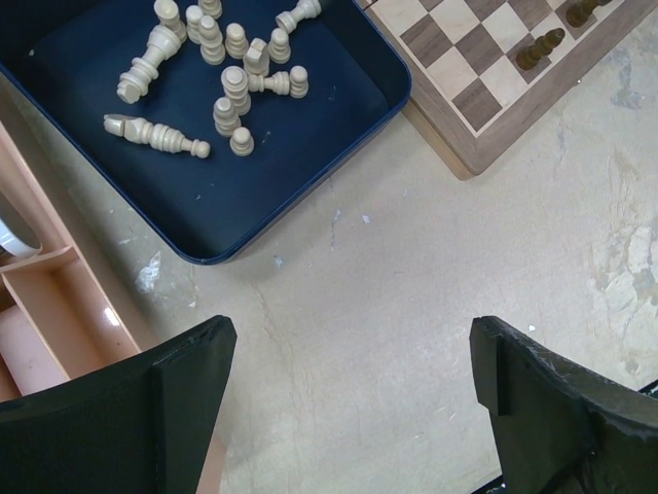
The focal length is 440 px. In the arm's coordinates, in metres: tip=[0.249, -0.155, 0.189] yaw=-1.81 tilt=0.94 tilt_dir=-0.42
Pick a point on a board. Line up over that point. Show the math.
Board: pixel (481, 98)
Where the gripper would land: (308, 306)
Gap right in the image ≈ 0.123 m
Gap up in the image ≈ 0.158 m
Image right, in the arm's axes = (cos(yaw), sin(yaw)) = (cos(-1.81), sin(-1.81)) = (-0.237, -0.972)
Image up, in the arm's axes = (-sin(yaw), cos(yaw)) = (0.972, -0.237)
Move = gap right · image right + gap up · image up = 0.123 · (-0.237, -0.972) + 0.158 · (0.972, -0.237) = (0.124, -0.157) m
New position = tip + move = (0.249, -0.155) + (0.124, -0.157) = (0.373, -0.312) m
Distance to move = √(0.124² + (-0.157)²) = 0.200 m
Already lined up (within 0.02 m)? 0.200 ≥ 0.02, so no
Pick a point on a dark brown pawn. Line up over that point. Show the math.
Dark brown pawn: pixel (529, 56)
Where the gripper would land: (308, 306)
Gap right in the image ≈ 0.156 m
Gap up in the image ≈ 0.188 m
Image right, in the arm's axes = (cos(yaw), sin(yaw)) = (cos(-1.81), sin(-1.81)) = (-0.237, -0.972)
Image up, in the arm's axes = (-sin(yaw), cos(yaw)) = (0.972, -0.237)
Move = gap right · image right + gap up · image up = 0.156 · (-0.237, -0.972) + 0.188 · (0.972, -0.237) = (0.146, -0.196) m
New position = tip + move = (0.249, -0.155) + (0.146, -0.196) = (0.395, -0.351) m
Distance to move = √(0.146² + (-0.196)²) = 0.244 m
Already lined up (within 0.02 m)? 0.244 ≥ 0.02, so no
